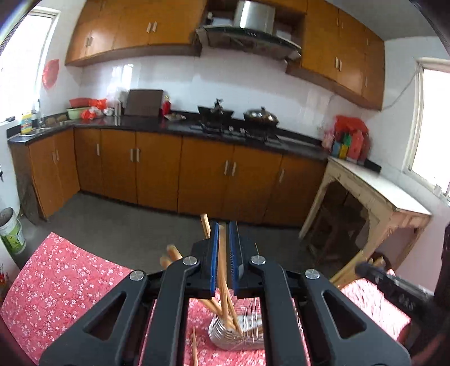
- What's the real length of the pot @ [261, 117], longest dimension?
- Probably 0.28 m.
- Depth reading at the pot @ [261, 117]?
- 1.30 m.
